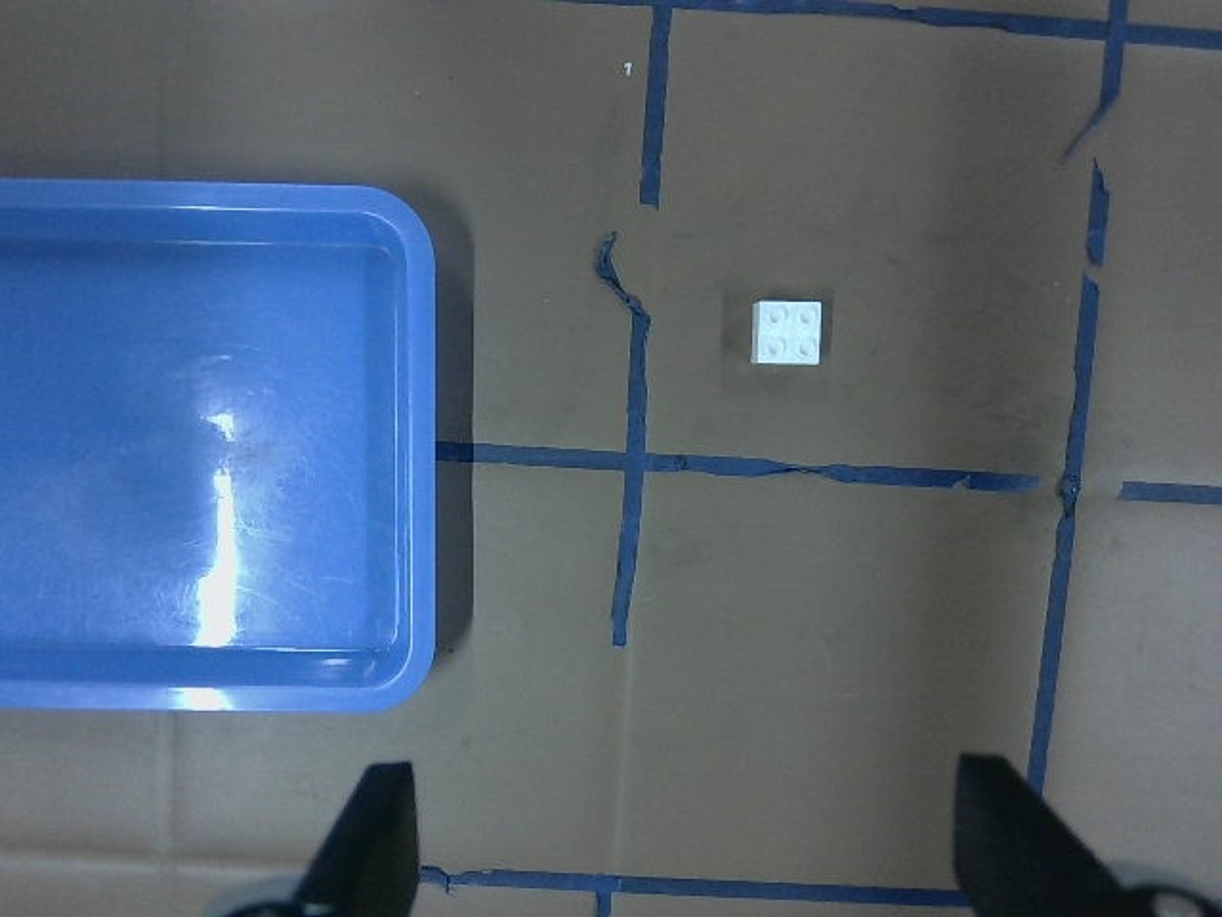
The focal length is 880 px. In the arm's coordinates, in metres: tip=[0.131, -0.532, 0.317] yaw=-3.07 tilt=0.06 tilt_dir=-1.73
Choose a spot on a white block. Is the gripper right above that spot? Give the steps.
White block: pixel (787, 329)
Going straight down, the gripper lands at: (632, 542)
Gap right in the image ≈ 0.080 m
Gap up in the image ≈ 0.112 m
Image right, in the arm's axes = (cos(yaw), sin(yaw)) = (cos(-3.07), sin(-3.07)) = (-0.997, -0.072)
Image up, in the arm's axes = (-sin(yaw), cos(yaw)) = (0.072, -0.997)
Move = gap right × image right + gap up × image up = 0.080 × (-0.997, -0.072) + 0.112 × (0.072, -0.997) = (-0.072, -0.117) m
New position = tip + move = (0.131, -0.532) + (-0.072, -0.117) = (0.059, -0.649) m
Length of the move = √((-0.072)² + (-0.117)²) = 0.137 m
Lined up (within 0.02 m)? 0.137 ≥ 0.02, so no
